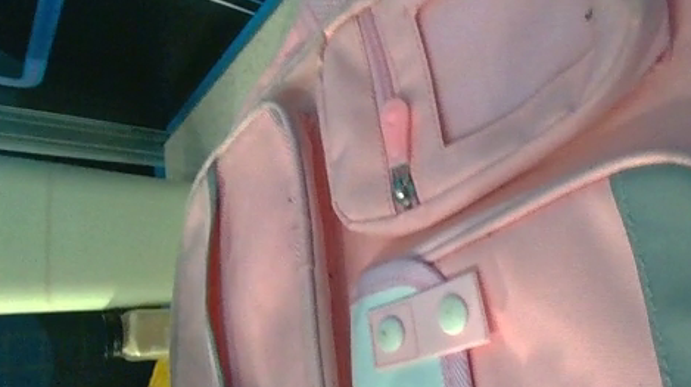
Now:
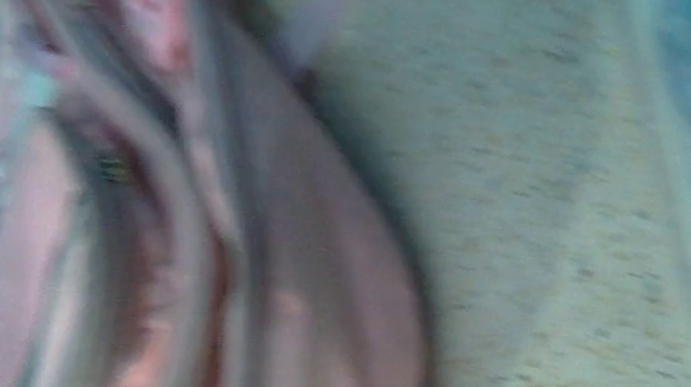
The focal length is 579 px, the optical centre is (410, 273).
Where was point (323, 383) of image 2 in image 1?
out of view
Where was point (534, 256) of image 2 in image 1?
out of view
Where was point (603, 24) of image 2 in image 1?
out of view
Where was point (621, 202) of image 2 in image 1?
out of view
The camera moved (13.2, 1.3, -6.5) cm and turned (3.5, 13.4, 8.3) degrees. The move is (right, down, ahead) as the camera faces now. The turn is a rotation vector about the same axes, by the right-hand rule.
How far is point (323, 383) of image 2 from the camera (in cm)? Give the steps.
Same point in image 1: out of view, so can't triangulate
Estimated depth ≈ 18.5 cm
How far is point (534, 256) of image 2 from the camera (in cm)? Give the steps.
Same point in image 1: out of view, so can't triangulate
Estimated depth ≈ 19.8 cm
